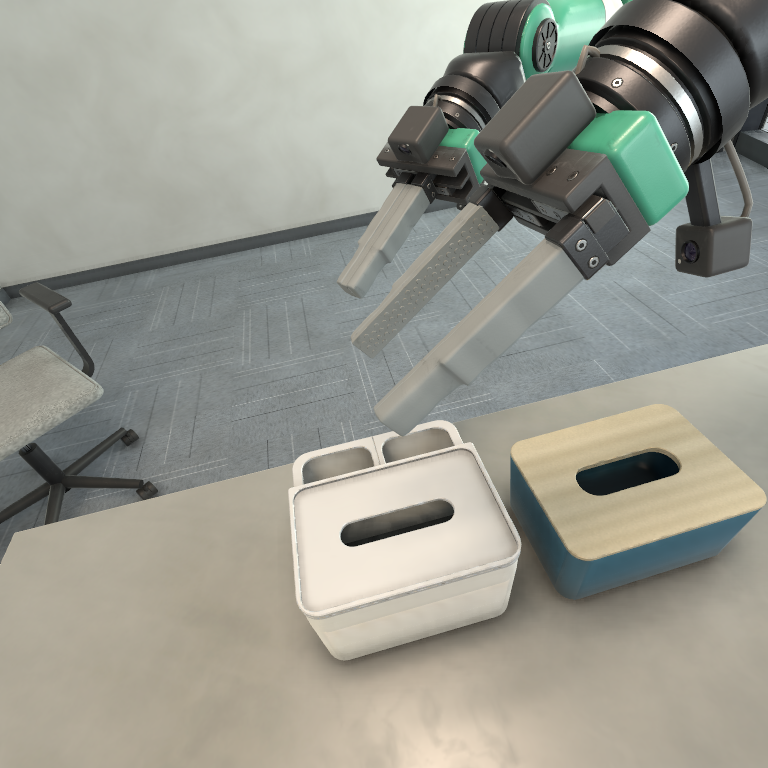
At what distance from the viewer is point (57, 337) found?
2429 mm

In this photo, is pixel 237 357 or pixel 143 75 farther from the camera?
pixel 143 75

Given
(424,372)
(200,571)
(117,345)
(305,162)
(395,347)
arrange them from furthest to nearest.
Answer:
(305,162)
(117,345)
(395,347)
(200,571)
(424,372)

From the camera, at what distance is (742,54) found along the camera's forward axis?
15.9cm

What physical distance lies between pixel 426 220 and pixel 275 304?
4.115 feet

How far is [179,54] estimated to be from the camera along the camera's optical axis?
7.587 ft

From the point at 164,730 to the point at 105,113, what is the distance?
2.960m

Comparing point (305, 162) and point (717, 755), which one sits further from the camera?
point (305, 162)

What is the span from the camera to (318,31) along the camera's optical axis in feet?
7.800

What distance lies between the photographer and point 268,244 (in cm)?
301.2

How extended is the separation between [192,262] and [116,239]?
0.446 meters

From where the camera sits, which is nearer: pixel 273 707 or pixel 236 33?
pixel 273 707

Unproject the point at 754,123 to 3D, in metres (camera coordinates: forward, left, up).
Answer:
(3.186, -2.625, 1.846)

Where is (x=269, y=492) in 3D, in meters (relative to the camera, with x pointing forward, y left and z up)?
(0.556, 0.142, -0.134)

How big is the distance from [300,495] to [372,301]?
77.83 inches

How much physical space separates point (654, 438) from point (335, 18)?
280.2 cm

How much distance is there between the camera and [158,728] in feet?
1.259

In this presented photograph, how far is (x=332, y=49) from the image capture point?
2438mm

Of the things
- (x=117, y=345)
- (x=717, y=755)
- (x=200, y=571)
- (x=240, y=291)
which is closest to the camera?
(x=717, y=755)

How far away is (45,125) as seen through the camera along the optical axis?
237.4cm

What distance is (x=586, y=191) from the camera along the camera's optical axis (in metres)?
0.161

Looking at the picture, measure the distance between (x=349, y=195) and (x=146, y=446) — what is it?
2.030m

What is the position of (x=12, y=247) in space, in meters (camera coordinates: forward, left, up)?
(2.700, 2.231, 0.820)
